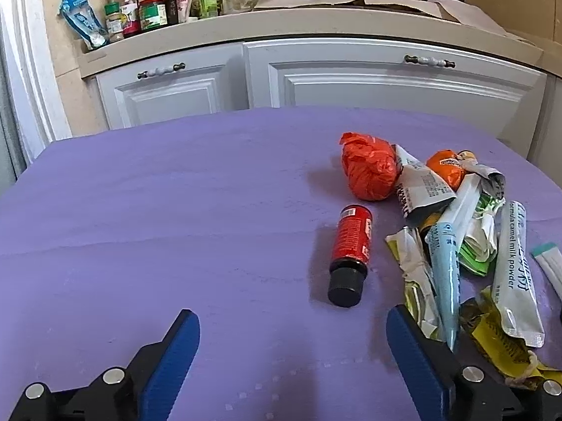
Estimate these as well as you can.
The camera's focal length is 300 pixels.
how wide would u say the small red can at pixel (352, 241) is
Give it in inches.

approx. 0.9 in

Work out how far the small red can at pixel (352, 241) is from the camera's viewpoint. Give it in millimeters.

approx. 179 mm

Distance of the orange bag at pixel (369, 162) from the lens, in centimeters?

approx. 22.6 cm

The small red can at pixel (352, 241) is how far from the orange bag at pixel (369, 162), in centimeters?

approx. 7.9 cm

